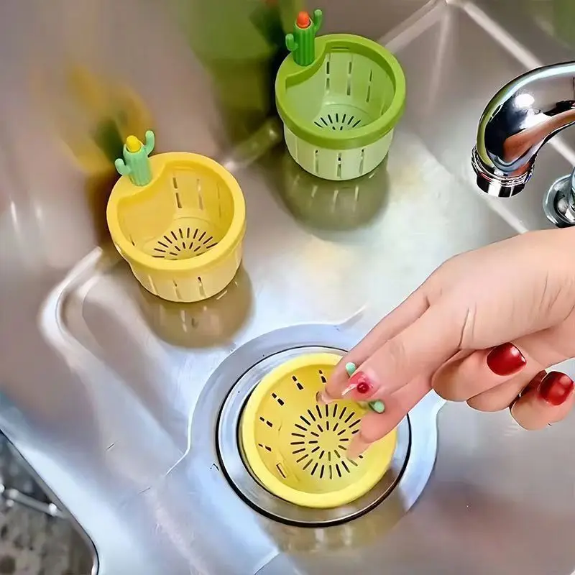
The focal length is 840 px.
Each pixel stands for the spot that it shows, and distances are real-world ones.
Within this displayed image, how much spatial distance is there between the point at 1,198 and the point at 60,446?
0.21 m

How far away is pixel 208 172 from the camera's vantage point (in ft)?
2.42

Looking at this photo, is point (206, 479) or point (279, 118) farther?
point (279, 118)

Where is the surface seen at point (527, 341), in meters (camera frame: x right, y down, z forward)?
(0.17, 0.04, 0.60)

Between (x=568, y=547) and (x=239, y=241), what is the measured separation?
37 cm

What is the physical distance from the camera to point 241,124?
815 millimetres

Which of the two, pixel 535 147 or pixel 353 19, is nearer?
pixel 535 147

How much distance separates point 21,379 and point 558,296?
45cm

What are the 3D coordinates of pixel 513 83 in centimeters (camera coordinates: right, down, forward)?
(15, -13, 55)

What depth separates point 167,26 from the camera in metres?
0.67

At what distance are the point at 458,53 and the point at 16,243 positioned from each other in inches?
19.3

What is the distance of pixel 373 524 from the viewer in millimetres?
699

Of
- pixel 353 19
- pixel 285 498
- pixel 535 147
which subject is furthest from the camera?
pixel 353 19

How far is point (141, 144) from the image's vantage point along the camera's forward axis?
69 cm

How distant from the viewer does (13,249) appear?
70 centimetres

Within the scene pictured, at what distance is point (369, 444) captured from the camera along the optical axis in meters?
0.64

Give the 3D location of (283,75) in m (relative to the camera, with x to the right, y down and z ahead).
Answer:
(0.00, -0.19, 0.76)

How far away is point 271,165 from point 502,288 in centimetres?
35

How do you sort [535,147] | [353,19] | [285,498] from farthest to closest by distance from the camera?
[353,19] → [285,498] → [535,147]

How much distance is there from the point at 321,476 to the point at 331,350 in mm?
117

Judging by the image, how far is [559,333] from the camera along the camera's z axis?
0.59m

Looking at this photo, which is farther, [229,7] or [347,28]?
[347,28]

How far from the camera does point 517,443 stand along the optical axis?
2.40 feet
